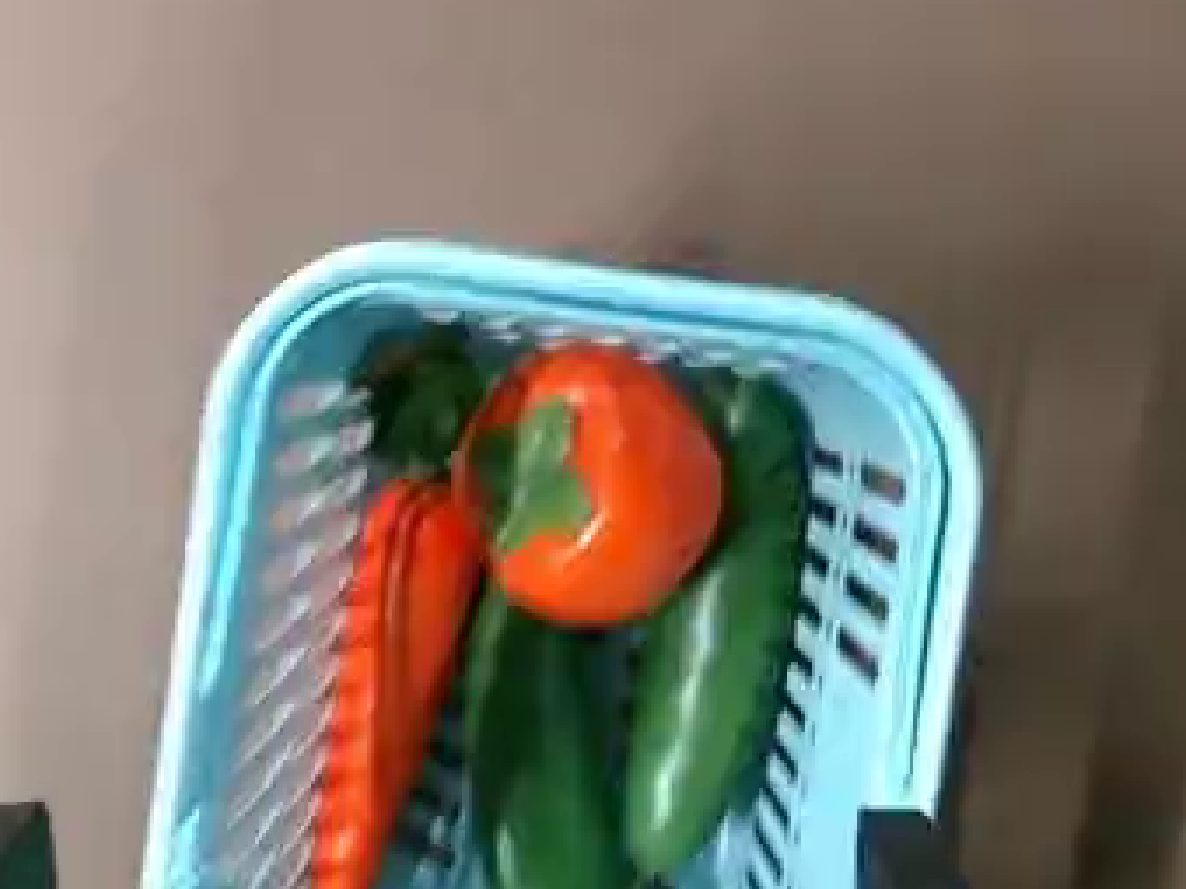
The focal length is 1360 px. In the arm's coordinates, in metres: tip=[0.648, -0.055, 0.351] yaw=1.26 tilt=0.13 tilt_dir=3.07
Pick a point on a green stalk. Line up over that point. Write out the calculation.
Green stalk: pixel (537, 477)
Going straight down, the gripper lands at: (542, 531)
Offset right in the picture ~ -0.002 m
Offset up in the picture ~ 0.016 m
Picture right, in the arm's axes = (cos(yaw), sin(yaw)) = (cos(1.26), sin(1.26)) = (0.306, 0.952)
Picture up, in the arm's axes = (-sin(yaw), cos(yaw)) = (-0.952, 0.306)
Move = offset right * picture right + offset up * picture up = -0.002 * (0.306, 0.952) + 0.016 * (-0.952, 0.306) = (-0.016, 0.003) m
New position = tip + move = (0.648, -0.055) + (-0.016, 0.003) = (0.632, -0.052) m
Length of the move = sqrt((-0.016)**2 + 0.003**2) = 0.016 m
Already lined up (within 0.02 m)? 0.016 < 0.02, so yes
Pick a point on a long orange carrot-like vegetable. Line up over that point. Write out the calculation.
Long orange carrot-like vegetable: pixel (379, 691)
Going straight down, the gripper lands at: (542, 531)
Offset right in the picture ~ -0.058 m
Offset up in the picture ~ -0.061 m
Picture right, in the arm's axes = (cos(yaw), sin(yaw)) = (cos(1.26), sin(1.26)) = (0.306, 0.952)
Picture up, in the arm's axes = (-sin(yaw), cos(yaw)) = (-0.952, 0.306)
Move = offset right * picture right + offset up * picture up = -0.058 * (0.306, 0.952) + (-0.061) * (-0.952, 0.306) = (0.040, -0.074) m
New position = tip + move = (0.648, -0.055) + (0.040, -0.074) = (0.688, -0.129) m
Length of the move = sqrt(0.040**2 + (-0.074)**2) = 0.084 m
Already lined up (within 0.02 m)? 0.084 >= 0.02, so no
